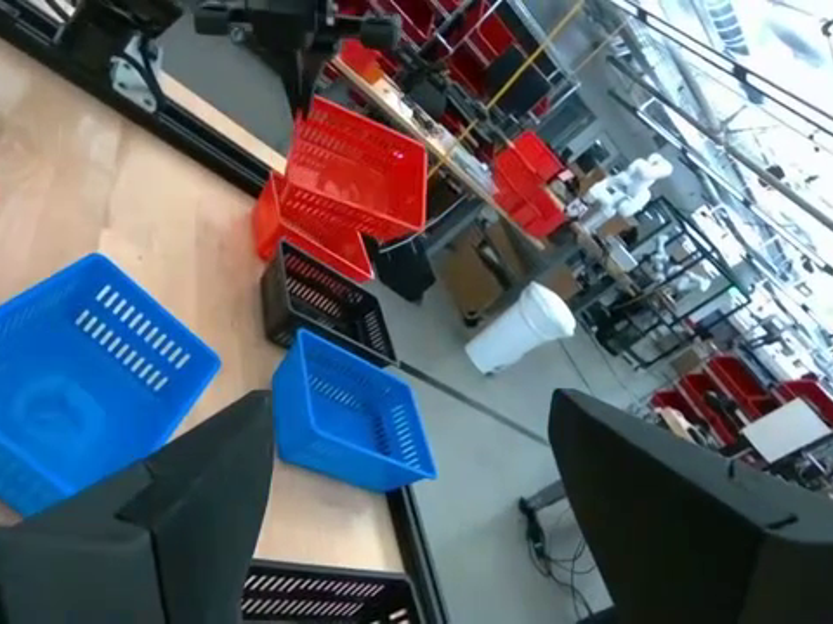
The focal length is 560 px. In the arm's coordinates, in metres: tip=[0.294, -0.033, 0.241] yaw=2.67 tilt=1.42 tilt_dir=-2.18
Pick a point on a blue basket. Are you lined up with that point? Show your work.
Blue basket: at (61, 387)
Spot straight below the gripper: below the picture
Offset right in the picture ≈ -0.045 m
Offset up in the picture ≈ 0.192 m
Picture right, in the arm's axes = (cos(yaw), sin(yaw)) = (cos(2.67), sin(2.67)) = (-0.891, 0.454)
Picture up, in the arm's axes = (-sin(yaw), cos(yaw)) = (-0.454, -0.891)
Move = offset right × picture right + offset up × picture up = -0.045 × (-0.891, 0.454) + 0.192 × (-0.454, -0.891) = (-0.047, -0.192) m
Target = tip + move = (0.294, -0.033) + (-0.047, -0.192) = (0.247, -0.225) m
Distance to move = √((-0.047)² + (-0.192)²) = 0.198 m
Lined up (within 0.02 m)? 0.198 ≥ 0.02, so no
